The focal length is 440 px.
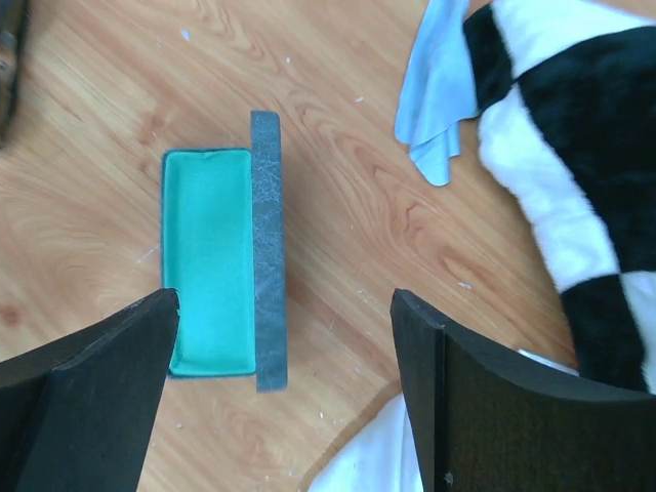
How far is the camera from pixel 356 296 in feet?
1.077

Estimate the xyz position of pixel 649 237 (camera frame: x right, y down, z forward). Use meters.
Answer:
(0.172, -0.005, 0.246)

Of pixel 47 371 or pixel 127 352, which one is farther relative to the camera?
pixel 127 352

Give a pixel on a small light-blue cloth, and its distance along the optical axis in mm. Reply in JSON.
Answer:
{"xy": [433, 92], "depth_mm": 328}

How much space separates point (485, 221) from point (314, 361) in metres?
0.169

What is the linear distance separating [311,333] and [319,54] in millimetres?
218

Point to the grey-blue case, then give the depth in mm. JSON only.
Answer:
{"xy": [208, 260], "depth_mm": 316}

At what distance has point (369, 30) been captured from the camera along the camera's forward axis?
35.8 centimetres

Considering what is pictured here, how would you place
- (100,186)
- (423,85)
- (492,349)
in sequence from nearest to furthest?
(492,349)
(100,186)
(423,85)

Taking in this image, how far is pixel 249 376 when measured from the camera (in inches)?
12.25

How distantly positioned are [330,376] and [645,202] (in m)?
0.218

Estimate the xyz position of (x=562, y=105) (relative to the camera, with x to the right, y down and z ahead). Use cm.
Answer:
(13.9, -8.4, 27.0)

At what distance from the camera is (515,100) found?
11.71 inches

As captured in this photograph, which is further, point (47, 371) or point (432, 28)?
point (432, 28)

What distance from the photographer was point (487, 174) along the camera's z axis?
35.3 centimetres

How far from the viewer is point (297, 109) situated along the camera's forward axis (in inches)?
13.46

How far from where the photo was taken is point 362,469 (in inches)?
11.02

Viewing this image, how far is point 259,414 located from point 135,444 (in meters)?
0.209

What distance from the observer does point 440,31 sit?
344 millimetres
